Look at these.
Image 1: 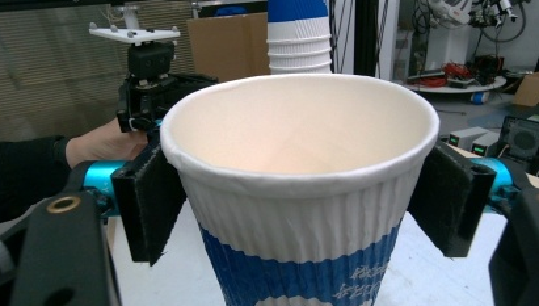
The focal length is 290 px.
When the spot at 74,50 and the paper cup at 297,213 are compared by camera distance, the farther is the spot at 74,50.
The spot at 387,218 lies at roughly 67 mm from the camera.
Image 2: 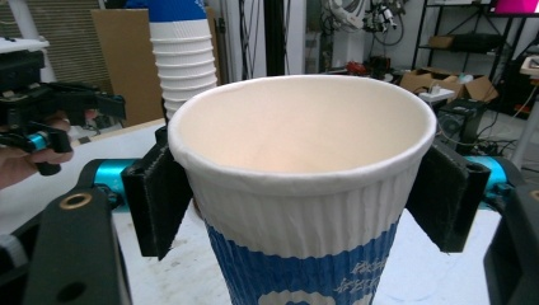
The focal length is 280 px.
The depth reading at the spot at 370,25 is 2717 mm.
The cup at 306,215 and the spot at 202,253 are 277 mm apart.
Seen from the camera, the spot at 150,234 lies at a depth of 76 mm.
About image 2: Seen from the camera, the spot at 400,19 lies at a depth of 3072 mm.
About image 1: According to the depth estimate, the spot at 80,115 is 2089 mm from the camera.
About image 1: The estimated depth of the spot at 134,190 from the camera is 70 mm.
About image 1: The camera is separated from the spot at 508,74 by 2657 mm.
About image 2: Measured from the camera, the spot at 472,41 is 2432 mm away.
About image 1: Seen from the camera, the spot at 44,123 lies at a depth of 2045 mm.
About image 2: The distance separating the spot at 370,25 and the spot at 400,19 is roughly 638 mm.
